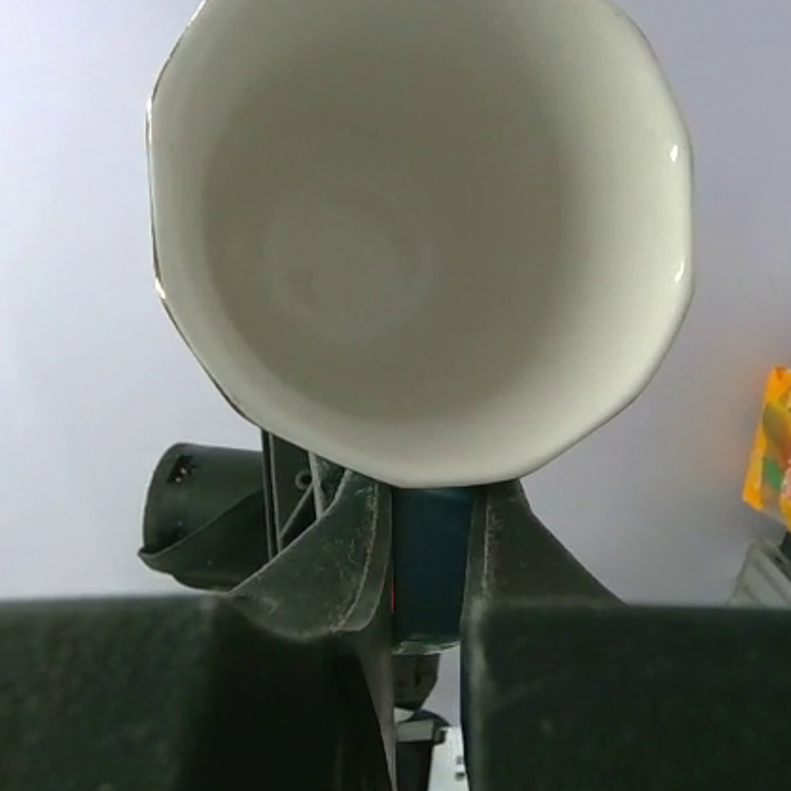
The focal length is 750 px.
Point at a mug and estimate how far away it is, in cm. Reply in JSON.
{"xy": [419, 146], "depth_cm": 12.8}
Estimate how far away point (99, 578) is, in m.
0.734
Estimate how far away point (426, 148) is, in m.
0.128
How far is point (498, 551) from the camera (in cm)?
9.2
